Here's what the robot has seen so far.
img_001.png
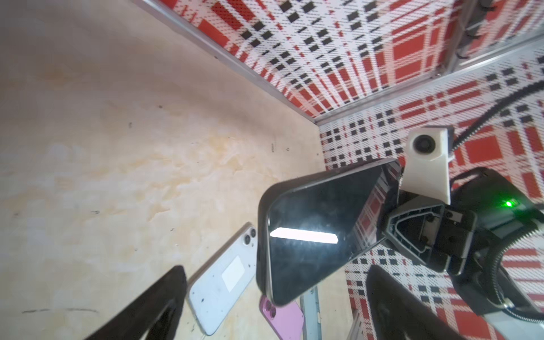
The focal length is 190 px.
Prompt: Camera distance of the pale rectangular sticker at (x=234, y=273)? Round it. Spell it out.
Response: twenty-nine centimetres

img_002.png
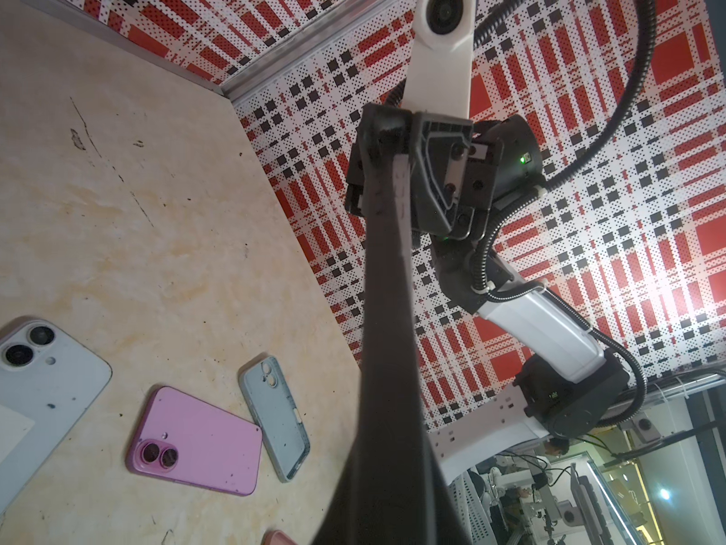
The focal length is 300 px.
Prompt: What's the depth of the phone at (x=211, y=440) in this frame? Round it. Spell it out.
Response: thirty-five centimetres

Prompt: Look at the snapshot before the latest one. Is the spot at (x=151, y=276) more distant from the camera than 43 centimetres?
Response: no

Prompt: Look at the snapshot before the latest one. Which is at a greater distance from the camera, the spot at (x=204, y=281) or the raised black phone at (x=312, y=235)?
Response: the spot at (x=204, y=281)

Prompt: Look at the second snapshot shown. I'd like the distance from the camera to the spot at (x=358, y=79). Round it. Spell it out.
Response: sixty-eight centimetres

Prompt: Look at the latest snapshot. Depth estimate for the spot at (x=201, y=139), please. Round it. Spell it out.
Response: fifty-four centimetres

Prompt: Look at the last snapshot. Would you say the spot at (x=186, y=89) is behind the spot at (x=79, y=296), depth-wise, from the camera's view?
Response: yes

